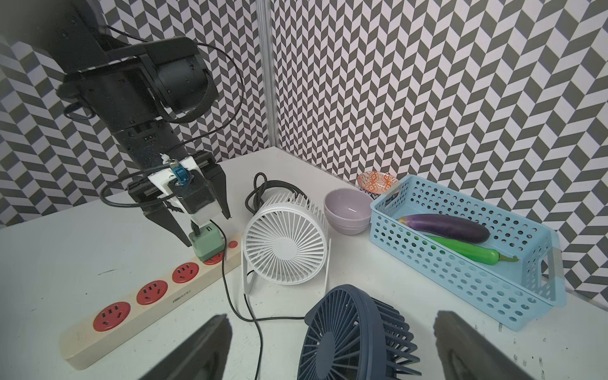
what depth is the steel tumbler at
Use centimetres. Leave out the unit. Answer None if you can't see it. None
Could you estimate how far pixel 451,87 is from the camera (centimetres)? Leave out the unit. 42.1
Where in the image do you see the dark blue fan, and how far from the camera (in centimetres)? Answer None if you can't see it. 351,335, 19.1 cm
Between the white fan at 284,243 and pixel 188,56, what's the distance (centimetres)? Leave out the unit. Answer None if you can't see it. 24.3
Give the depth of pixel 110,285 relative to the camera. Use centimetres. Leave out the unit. 34.2
